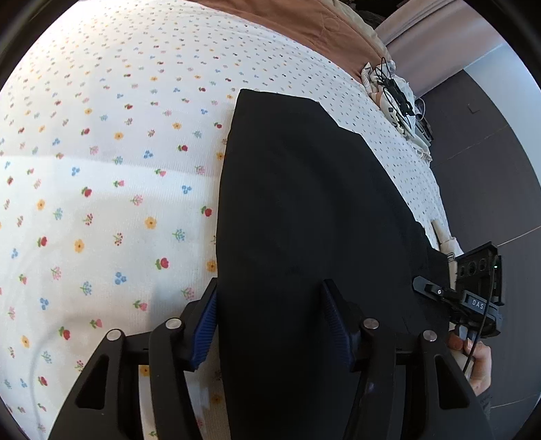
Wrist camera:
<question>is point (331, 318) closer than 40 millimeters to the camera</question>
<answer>No</answer>
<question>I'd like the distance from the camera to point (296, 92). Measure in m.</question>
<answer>0.283</answer>
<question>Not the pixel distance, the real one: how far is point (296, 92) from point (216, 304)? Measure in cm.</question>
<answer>30.8</answer>
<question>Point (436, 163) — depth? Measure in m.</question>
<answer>1.199</answer>
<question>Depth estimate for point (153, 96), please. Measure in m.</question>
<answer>0.155</answer>
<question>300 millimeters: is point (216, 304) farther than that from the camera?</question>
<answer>No</answer>
